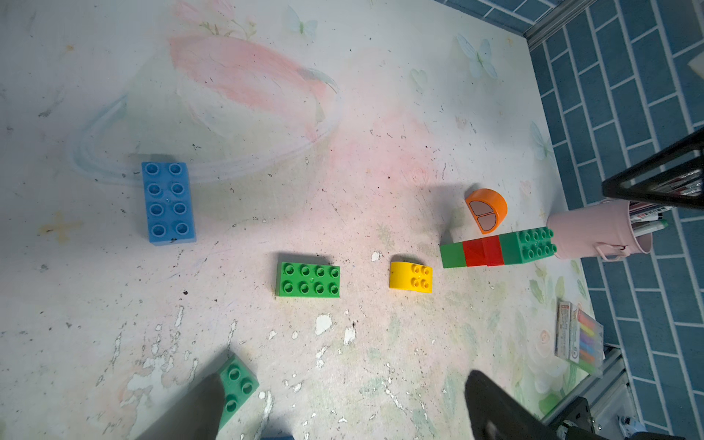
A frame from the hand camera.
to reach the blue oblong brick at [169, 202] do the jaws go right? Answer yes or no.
no
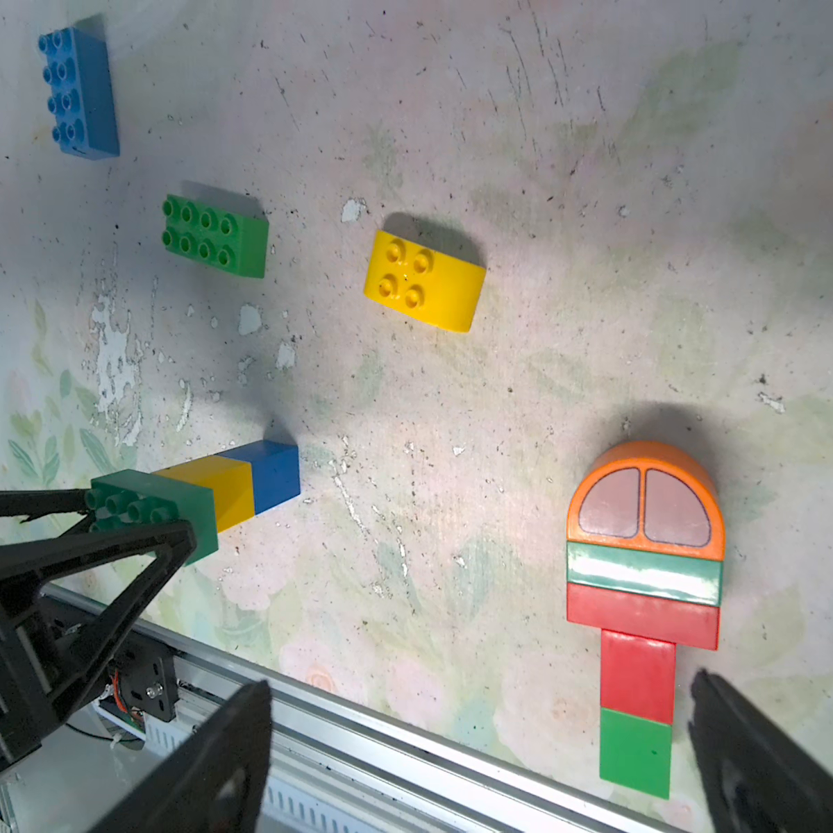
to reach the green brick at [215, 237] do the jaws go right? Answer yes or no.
no
